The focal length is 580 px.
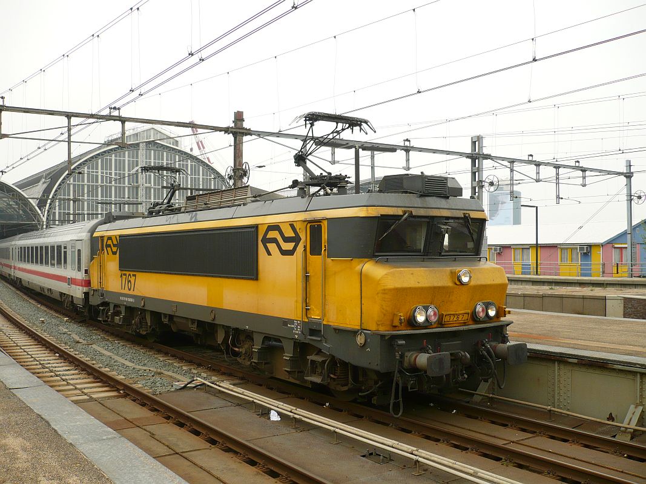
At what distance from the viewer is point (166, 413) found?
9.33 m

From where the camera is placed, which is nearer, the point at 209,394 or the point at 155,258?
the point at 209,394

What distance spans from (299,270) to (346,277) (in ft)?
3.58

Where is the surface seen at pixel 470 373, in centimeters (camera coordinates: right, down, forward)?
(236, 210, 920)

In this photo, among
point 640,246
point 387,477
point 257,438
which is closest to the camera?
point 387,477

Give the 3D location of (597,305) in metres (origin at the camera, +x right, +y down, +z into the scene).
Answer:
(9.41, 2.17, 19.70)

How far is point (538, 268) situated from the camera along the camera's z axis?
137ft

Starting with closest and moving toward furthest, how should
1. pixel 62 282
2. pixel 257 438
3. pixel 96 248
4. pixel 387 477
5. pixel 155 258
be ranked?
pixel 387 477
pixel 257 438
pixel 155 258
pixel 96 248
pixel 62 282

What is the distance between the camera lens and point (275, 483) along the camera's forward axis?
21.6ft

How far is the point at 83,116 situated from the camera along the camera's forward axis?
16.2 meters

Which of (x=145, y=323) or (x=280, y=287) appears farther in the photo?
(x=145, y=323)

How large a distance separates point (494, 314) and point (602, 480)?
294cm

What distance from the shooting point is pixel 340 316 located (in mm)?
8375

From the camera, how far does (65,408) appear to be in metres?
8.34

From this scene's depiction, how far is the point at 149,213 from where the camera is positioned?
15484 millimetres

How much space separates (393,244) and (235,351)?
18.1ft

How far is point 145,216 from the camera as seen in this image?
15586 millimetres

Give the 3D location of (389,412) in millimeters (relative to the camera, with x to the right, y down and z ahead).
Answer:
(1023, 2627, 8836)

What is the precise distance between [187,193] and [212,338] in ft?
149

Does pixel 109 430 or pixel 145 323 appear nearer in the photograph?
pixel 109 430

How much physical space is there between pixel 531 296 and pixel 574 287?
766 centimetres

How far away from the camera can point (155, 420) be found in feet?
29.6

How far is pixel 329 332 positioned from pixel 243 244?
281cm
